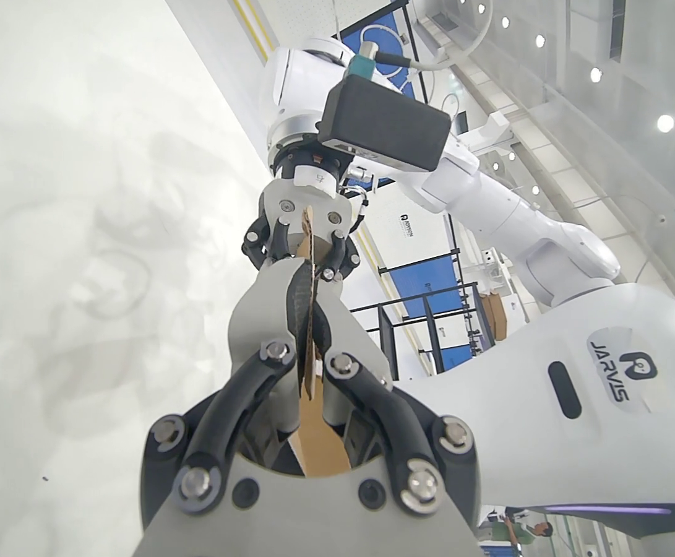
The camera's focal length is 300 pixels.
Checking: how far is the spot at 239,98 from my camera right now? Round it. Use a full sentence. Measured from the camera, the spot at 239,98 is 187 cm away.
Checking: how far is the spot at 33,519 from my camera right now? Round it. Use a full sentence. Measured from the camera, the spot at 33,519 is 16 cm away.
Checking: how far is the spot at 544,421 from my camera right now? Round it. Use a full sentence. Measured from the camera, the spot at 544,421 is 37 cm away.
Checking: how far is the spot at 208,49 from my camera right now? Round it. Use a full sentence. Measured from the camera, the spot at 208,49 is 165 cm away.
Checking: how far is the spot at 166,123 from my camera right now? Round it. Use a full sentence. Measured from the camera, the spot at 166,123 is 38 cm away.
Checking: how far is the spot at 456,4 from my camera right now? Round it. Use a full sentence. Measured from the camera, the spot at 456,4 is 517 cm away.
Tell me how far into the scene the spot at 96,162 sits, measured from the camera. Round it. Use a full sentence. The depth of the spot at 96,162 is 27 cm.
